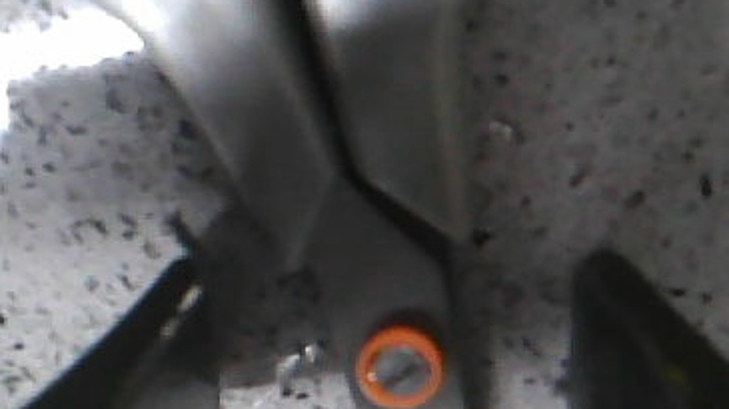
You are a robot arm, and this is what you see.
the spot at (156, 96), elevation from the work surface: 0 millimeters
